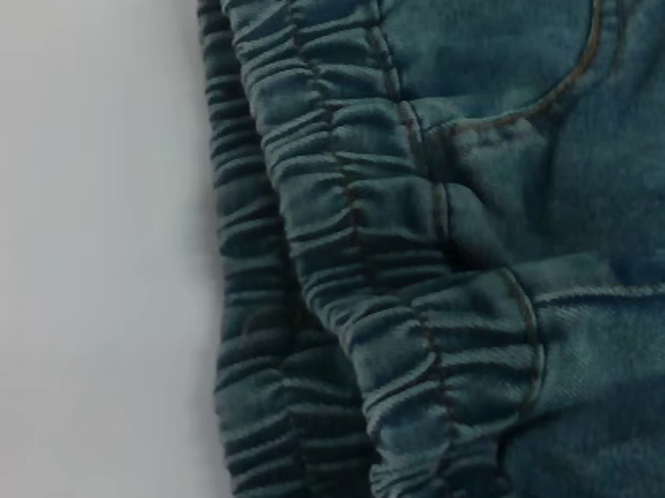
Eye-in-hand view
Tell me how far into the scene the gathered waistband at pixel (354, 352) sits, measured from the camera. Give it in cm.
29.3

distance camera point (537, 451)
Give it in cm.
30.7

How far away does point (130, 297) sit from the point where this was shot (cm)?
32.6

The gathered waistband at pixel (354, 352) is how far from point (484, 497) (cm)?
5.7

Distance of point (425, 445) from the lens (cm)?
28.9

